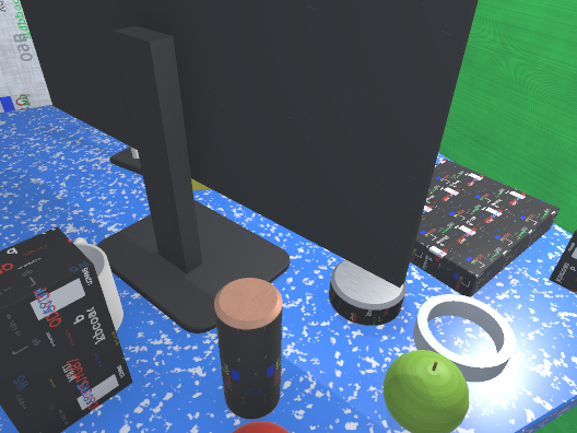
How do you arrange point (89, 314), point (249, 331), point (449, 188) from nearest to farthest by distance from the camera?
point (249, 331)
point (89, 314)
point (449, 188)

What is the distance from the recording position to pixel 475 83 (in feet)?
2.632

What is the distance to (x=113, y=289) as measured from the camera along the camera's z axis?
1.497ft

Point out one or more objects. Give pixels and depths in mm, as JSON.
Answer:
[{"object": "monitor", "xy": [257, 107], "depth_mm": 364}, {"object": "box", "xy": [475, 226], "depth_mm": 580}]

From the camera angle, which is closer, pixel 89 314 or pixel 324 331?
pixel 89 314

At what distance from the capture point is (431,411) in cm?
35.1

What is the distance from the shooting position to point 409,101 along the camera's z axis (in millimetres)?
276

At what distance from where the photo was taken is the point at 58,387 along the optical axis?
13.96 inches

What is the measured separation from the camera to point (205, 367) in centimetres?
43.7

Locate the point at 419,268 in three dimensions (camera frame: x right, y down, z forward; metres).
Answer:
(0.168, 0.067, 0.567)

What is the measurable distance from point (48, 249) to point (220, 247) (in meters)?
0.255

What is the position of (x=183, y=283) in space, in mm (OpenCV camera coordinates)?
(-126, 80, 519)

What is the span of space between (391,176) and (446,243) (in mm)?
279

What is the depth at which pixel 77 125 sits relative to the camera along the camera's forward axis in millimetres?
888

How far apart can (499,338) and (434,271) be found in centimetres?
11.3

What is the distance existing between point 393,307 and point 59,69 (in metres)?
0.509

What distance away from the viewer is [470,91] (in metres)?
0.817

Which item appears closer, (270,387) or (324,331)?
(270,387)
